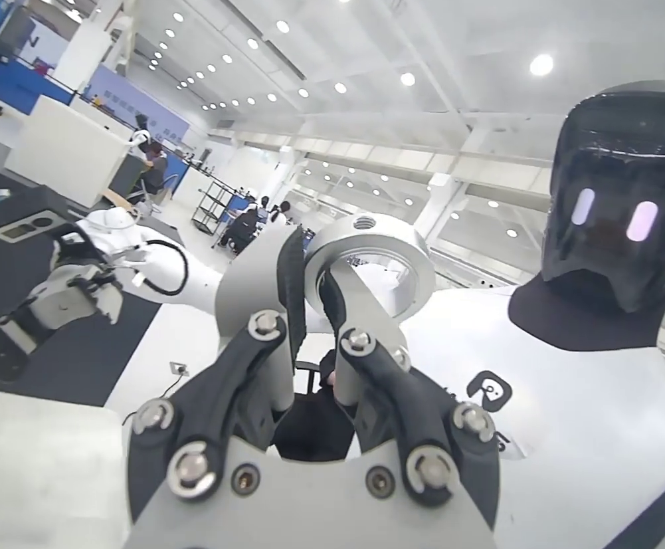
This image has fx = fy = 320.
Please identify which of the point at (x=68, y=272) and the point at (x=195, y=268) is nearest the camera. The point at (x=68, y=272)
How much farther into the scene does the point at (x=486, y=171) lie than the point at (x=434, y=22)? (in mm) Roughly 1690 mm
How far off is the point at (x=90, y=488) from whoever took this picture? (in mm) Roughly 435 mm
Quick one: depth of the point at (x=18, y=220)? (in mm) Roughly 267 mm
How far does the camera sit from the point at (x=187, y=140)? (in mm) Roughly 7149 mm
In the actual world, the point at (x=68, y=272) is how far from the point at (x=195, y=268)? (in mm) Roughly 231 mm
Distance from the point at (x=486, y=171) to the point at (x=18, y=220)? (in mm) Roughly 6859 mm
